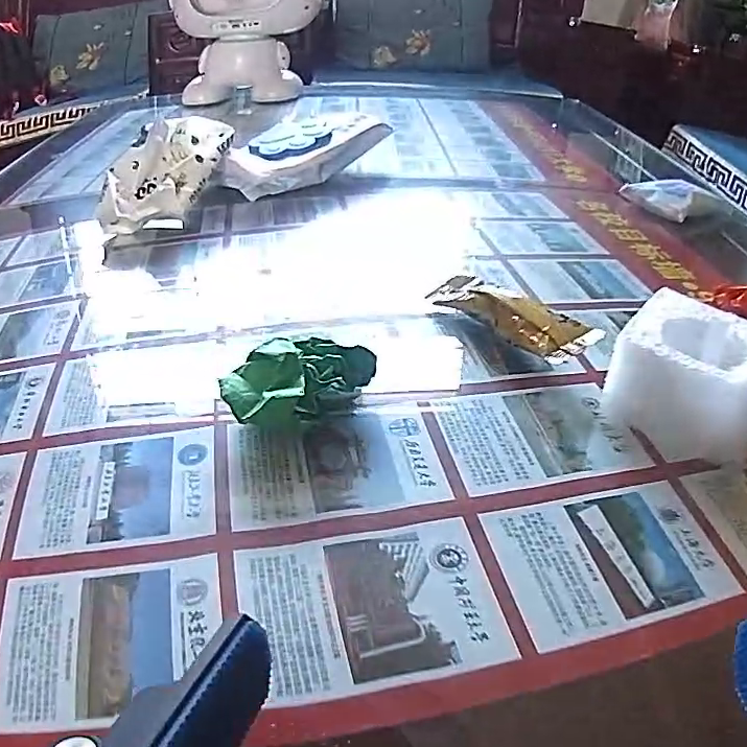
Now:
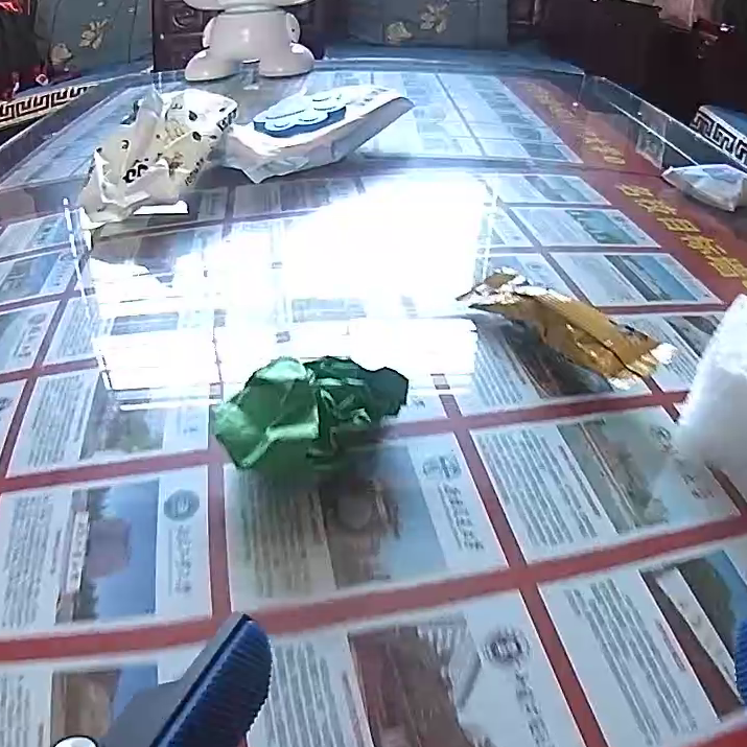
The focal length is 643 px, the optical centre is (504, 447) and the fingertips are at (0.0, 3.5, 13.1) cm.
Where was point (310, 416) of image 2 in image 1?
[298, 381]
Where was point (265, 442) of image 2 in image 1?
[262, 401]
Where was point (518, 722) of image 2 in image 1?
[457, 613]
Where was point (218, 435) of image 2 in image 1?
[224, 397]
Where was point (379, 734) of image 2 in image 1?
[345, 619]
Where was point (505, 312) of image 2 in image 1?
[463, 307]
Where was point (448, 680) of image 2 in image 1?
[402, 581]
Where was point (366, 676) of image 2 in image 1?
[336, 577]
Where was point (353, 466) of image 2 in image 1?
[332, 424]
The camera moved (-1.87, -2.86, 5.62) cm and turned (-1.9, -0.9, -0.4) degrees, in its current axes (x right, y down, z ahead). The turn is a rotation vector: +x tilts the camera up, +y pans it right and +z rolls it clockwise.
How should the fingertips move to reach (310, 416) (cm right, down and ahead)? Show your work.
Same point in image 1: (298, 381)
Lens distortion: small
With the camera's turn undone = (298, 381) rotated by (1.9, 0.9, 0.4) degrees = (309, 358)
Parallax in y = 358 - 416 = -58 px
Pixels from centre = 358 - 447 = -89 px
Depth = (focal length * move down - pixels from centre * move ahead) / parallax = (643 * (-2.86) - (-89) * 5.62) / (-58) = (-1838.98 - (-500.18)) / (-58) = -1338.8 / (-58) = 23.1 cm
Right of the camera: about -7.2 cm
Down from the camera: about -1.1 cm
From the fingertips = (right, down, depth) - fingertips = (-7.2, -1.1, 23.1) - (0.0, 3.5, 13.1) = (-7.2, -4.6, 10.0) cm
Would closing now pinch that exact spot? no
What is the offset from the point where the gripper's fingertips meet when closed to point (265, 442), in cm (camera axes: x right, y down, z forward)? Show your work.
Same point in image 1: (262, 401)
Lens distortion: small
With the camera's turn undone = (262, 401) rotated by (1.9, 0.9, 0.4) degrees = (273, 378)
Parallax in y = 378 - 442 = -64 px
Pixels from centre = 378 - 447 = -69 px
Depth = (focal length * move down - pixels from centre * move ahead) / parallax = (643 * (-2.86) - (-69) * 5.62) / (-64) = (-1838.98 - (-387.78)) / (-64) = -1451.2 / (-64) = 22.7 cm
Right of the camera: about -8.8 cm
Down from the camera: about -0.2 cm
From the fingertips = (right, down, depth) - fingertips = (-8.8, -0.2, 22.7) - (0.0, 3.5, 13.1) = (-8.8, -3.7, 9.6) cm
Would closing now pinch that exact spot? no
